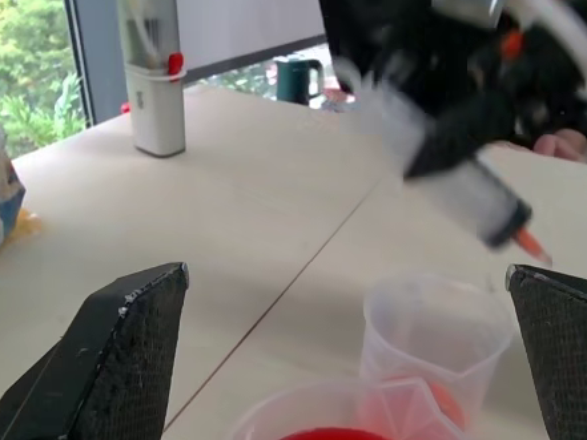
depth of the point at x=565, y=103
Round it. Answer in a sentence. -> It's roughly 0.26m from the lens.
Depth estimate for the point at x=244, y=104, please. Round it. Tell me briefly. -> 0.77m.
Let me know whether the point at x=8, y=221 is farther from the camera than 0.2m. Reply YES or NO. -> YES.
